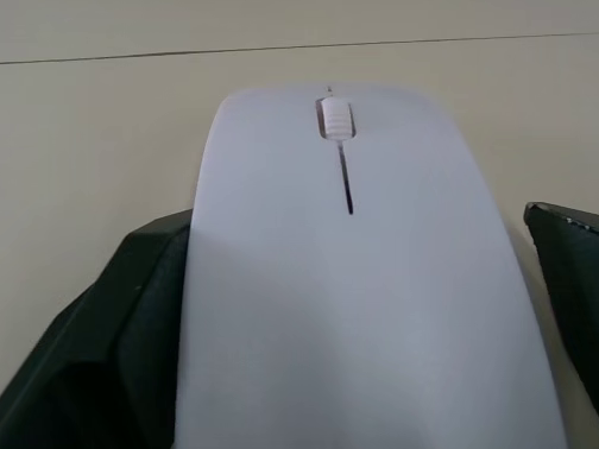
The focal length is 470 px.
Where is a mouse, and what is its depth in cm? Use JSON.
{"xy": [361, 331], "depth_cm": 7.0}
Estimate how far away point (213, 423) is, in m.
0.063
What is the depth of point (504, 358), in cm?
6.9
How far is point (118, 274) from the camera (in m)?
0.069
